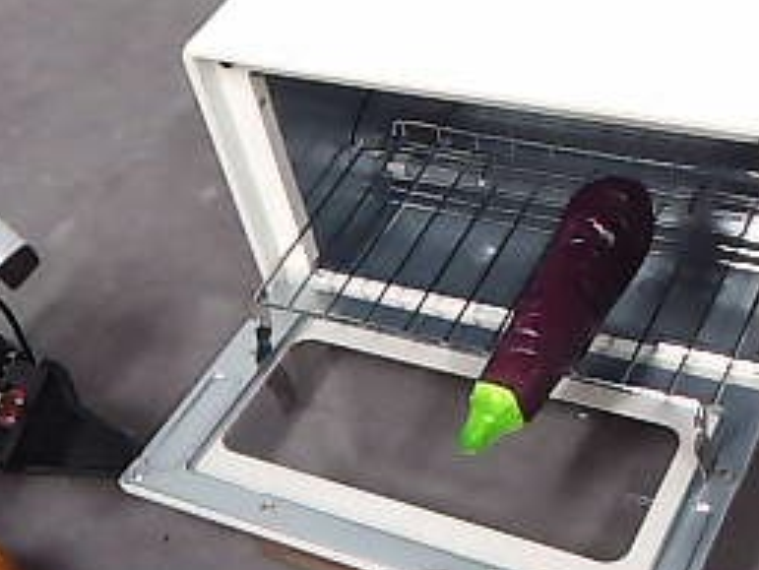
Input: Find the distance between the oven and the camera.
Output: About 577 millimeters
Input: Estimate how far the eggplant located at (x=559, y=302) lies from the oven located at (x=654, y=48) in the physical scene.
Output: About 120 millimeters
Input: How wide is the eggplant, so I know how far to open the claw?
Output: About 40 millimeters
